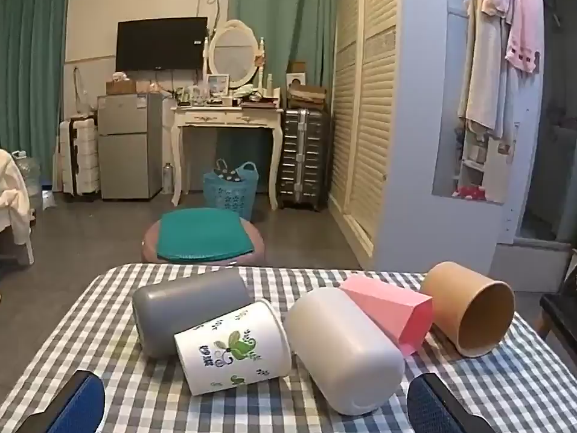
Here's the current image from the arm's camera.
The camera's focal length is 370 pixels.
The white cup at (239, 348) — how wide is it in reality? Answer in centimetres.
Around 6 cm, I'd say.
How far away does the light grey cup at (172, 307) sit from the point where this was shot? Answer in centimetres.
I'd estimate 31 cm.
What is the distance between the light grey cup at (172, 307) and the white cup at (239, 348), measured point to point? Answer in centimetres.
approx 7 cm
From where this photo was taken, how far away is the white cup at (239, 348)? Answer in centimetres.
28 cm, roughly.
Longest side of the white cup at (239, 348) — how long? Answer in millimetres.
Approximately 83 mm.
